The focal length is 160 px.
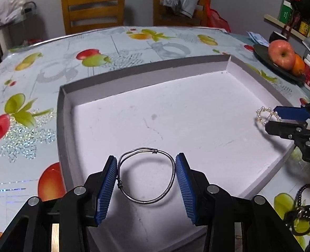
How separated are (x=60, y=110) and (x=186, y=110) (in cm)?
15.0

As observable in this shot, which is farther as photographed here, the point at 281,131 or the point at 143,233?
the point at 281,131

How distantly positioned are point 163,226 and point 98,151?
0.094m

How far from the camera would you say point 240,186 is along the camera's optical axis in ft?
0.465

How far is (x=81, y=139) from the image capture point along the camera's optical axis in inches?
6.38

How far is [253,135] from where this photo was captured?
0.186 m

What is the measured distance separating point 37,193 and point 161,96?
7.49 inches

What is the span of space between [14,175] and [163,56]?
323mm

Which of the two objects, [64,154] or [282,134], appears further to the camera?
[282,134]

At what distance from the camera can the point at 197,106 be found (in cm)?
21.0

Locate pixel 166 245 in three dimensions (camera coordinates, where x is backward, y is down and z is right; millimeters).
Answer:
(-103, 95, 10)

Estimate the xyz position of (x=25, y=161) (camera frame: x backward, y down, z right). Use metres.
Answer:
(-0.136, 0.041, -0.143)

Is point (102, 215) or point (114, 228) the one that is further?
point (114, 228)

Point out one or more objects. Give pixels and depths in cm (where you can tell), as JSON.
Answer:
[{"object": "shallow grey tray", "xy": [63, 130], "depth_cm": 14.1}, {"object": "pearl clip", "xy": [262, 113], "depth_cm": 21.6}, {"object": "black bead bracelet", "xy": [305, 219]}, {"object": "thin silver wire bangle", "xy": [144, 201]}]

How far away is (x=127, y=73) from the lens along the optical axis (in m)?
0.197

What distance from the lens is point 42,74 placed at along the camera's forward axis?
0.801 ft

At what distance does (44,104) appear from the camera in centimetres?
19.4

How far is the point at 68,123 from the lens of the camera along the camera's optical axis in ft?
0.531
